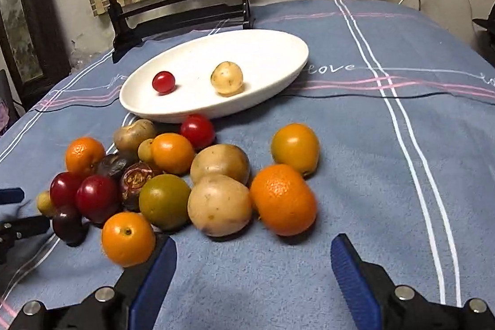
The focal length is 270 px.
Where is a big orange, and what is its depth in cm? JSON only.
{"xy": [285, 202], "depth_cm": 15.0}
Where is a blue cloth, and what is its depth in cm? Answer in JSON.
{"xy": [453, 188], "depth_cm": 16.7}
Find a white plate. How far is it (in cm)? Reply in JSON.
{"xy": [270, 58], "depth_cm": 37.1}
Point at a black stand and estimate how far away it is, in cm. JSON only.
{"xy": [129, 38], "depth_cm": 61.2}
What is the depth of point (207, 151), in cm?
20.2
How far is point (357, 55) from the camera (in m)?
0.34
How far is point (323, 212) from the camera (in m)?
0.18
